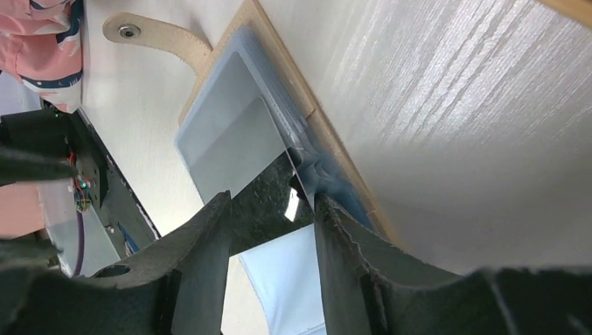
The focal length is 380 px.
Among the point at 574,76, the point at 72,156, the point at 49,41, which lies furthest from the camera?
the point at 72,156

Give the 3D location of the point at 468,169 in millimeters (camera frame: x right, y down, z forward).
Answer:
(49, 0, 111)

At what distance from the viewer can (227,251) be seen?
0.435 ft

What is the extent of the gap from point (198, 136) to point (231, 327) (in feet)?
0.47

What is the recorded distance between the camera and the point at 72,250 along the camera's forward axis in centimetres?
66.3

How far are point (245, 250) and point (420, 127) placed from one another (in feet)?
0.35

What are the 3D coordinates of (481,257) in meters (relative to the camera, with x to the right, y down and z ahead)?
(0.055, 0.027, 0.116)

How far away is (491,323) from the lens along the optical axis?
0.114 feet

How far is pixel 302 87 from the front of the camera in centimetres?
14.6

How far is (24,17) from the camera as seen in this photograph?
9.47 inches

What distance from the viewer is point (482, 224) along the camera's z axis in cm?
11.3

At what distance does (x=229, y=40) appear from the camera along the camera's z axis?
0.519ft

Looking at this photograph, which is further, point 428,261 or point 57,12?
point 57,12

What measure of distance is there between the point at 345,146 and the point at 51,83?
321 mm

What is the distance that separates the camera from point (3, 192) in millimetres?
768

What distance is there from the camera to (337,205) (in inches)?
5.09

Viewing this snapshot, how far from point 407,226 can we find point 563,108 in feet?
0.19

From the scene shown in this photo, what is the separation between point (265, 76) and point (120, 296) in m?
0.11

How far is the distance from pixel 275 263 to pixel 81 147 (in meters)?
0.32

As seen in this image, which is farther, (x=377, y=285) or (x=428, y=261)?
(x=428, y=261)

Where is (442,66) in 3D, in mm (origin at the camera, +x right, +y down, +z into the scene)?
(42, -29, 108)

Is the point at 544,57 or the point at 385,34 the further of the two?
the point at 385,34

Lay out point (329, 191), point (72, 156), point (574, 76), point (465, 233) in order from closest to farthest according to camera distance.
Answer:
point (574, 76), point (465, 233), point (329, 191), point (72, 156)
